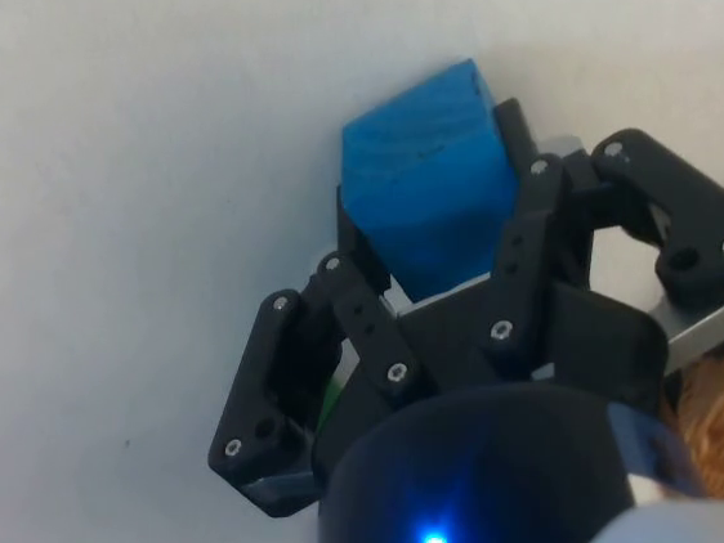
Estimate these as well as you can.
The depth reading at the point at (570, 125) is 0.282 meters.
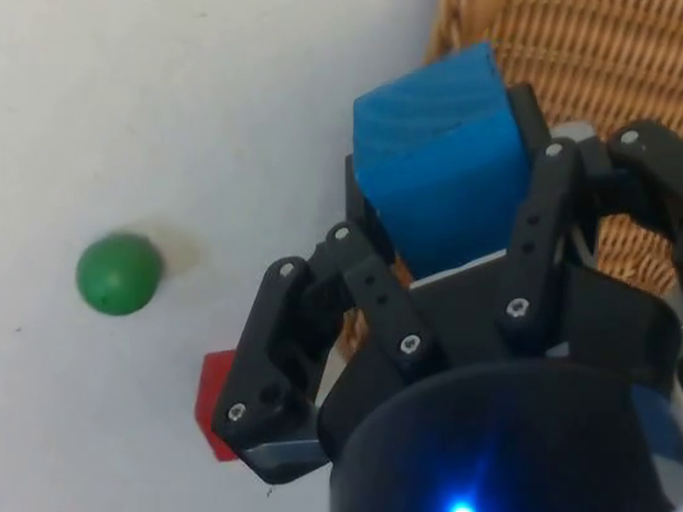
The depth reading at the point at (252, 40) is 0.367 meters.
